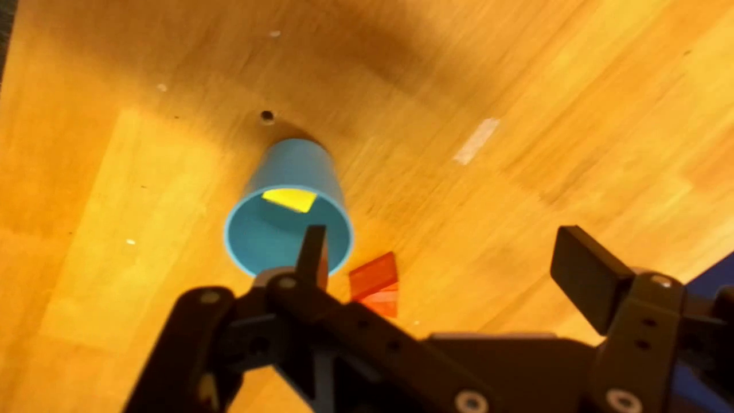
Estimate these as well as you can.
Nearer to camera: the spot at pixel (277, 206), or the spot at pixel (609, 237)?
Should be the spot at pixel (277, 206).
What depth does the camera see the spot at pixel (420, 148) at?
That's 30.1 cm.
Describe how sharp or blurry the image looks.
The image looks somewhat soft and grainy, without crisp detail.
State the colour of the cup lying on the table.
The cup is light blue.
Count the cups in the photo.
One cup.
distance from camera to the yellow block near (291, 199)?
Looks like 28.1 cm.
